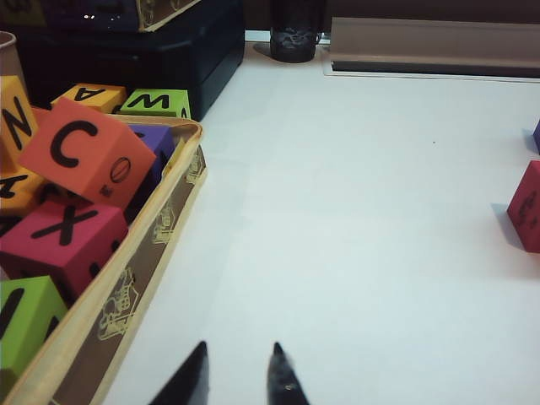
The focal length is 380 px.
- Relative to the gripper, how far over to the left or right is the orange block at pixel 81,149, in inches?
- 4.3in to the left
- How far should the hand move laterally to line up with the red block at pixel 64,242, in inches?
- 4.3in to the left
- Given the gripper's current pointing direction, how far ahead of the fingertips is the orange block at pixel 81,149, in inches?
- Approximately 6.0in
- distance left right from fingers to the purple block at pixel 156,137, in inches?
- 3.5in to the left
